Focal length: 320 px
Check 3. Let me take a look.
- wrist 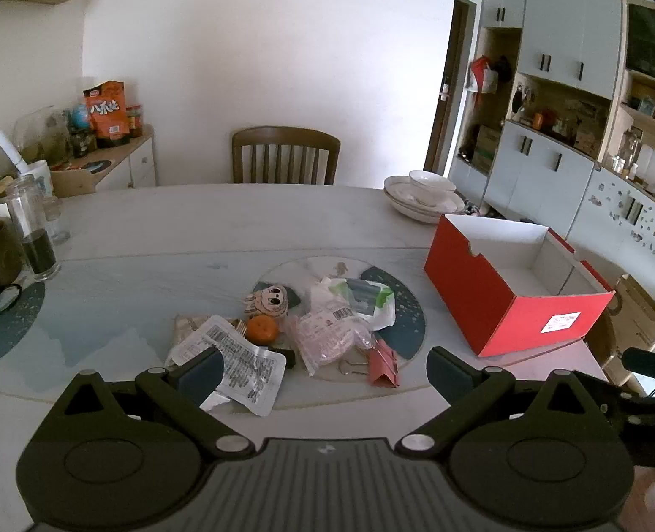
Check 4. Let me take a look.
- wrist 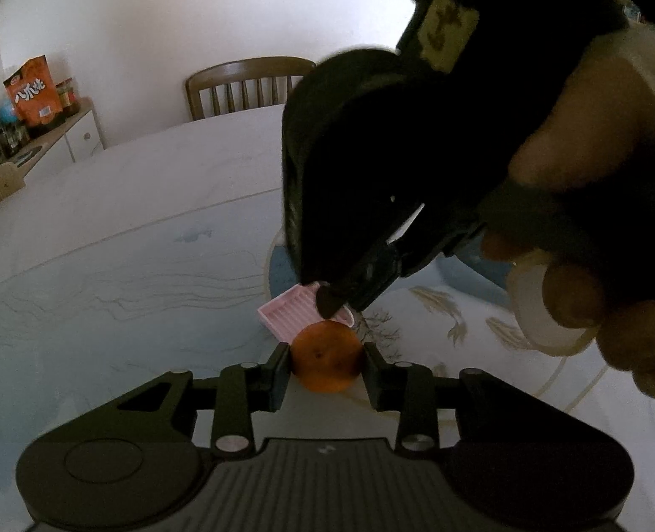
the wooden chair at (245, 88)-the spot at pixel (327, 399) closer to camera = The spot at pixel (327, 399).
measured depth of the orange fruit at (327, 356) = 134 mm.
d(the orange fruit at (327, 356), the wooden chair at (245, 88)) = 1130 mm.
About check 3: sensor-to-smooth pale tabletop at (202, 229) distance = 563 mm.
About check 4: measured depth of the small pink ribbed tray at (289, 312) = 189 mm.
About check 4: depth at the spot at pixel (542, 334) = 74 mm.
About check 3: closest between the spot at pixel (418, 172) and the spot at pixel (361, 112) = The spot at pixel (418, 172).
